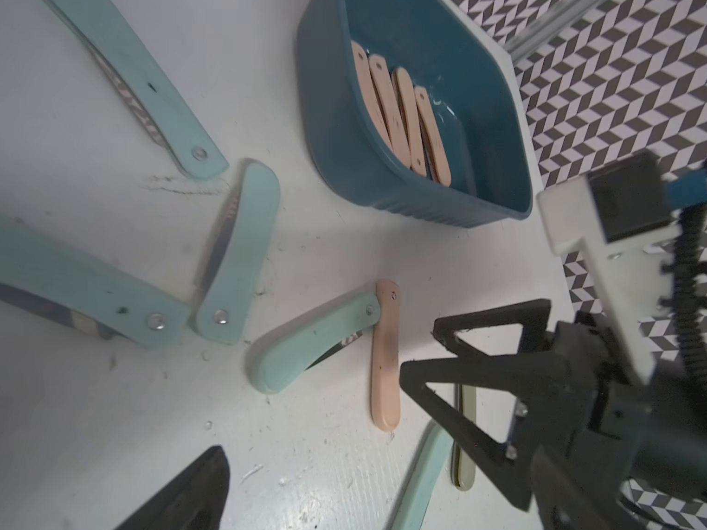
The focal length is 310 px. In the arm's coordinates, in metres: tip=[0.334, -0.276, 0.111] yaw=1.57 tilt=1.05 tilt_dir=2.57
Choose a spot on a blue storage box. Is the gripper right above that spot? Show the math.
Blue storage box: at (391, 15)
Spot straight below the gripper: (246, 430)
Gap right in the image ≈ 0.059 m
Gap up in the image ≈ 0.292 m
Image right, in the arm's axes = (cos(yaw), sin(yaw)) = (cos(1.57), sin(1.57)) = (0.001, 1.000)
Image up, in the arm's axes = (-sin(yaw), cos(yaw)) = (-1.000, 0.001)
Move = gap right × image right + gap up × image up = 0.059 × (0.001, 1.000) + 0.292 × (-1.000, 0.001) = (-0.292, 0.059) m
Goal = tip + move = (0.334, -0.276) + (-0.292, 0.059) = (0.042, -0.217) m
Length of the move = √((-0.292)² + 0.059²) = 0.298 m
Lined up (within 0.02 m)? 0.298 ≥ 0.02, so no
